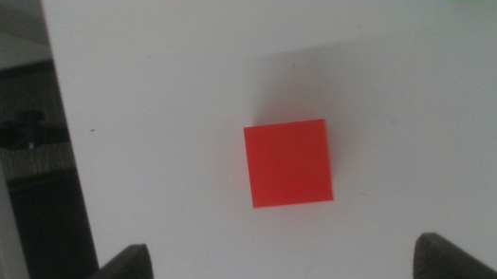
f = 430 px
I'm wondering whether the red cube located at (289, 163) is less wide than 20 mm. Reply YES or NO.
NO

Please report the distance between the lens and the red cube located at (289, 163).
It's roughly 253 mm from the lens.

